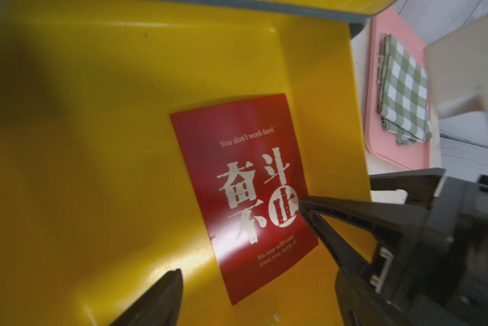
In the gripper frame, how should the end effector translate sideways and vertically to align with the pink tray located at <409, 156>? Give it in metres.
0.328 to the right, 0.058 down

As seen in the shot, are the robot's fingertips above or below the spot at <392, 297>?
above

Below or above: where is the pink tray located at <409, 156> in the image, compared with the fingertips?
above

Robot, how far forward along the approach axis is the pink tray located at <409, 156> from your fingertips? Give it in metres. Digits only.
0.294

